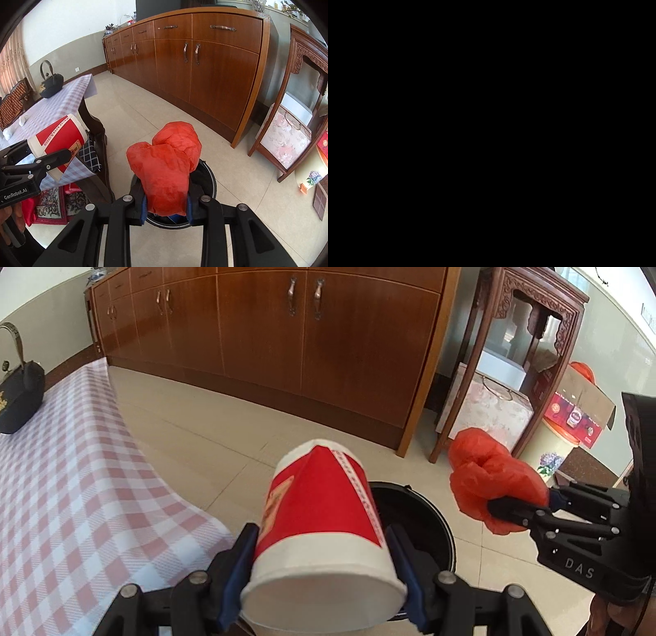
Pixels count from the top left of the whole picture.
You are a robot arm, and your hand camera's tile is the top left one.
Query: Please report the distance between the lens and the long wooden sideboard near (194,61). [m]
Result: Estimated at 0.604 m.
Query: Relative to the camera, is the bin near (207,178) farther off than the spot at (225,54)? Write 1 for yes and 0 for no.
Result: 0
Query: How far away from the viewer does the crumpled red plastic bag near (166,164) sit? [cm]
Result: The camera is 9.5 cm from the crumpled red plastic bag near (166,164).
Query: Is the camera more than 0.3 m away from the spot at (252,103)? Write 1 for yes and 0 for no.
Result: 1
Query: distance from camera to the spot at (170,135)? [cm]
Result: About 12.5 cm.
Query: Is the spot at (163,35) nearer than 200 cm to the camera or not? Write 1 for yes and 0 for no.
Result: 1
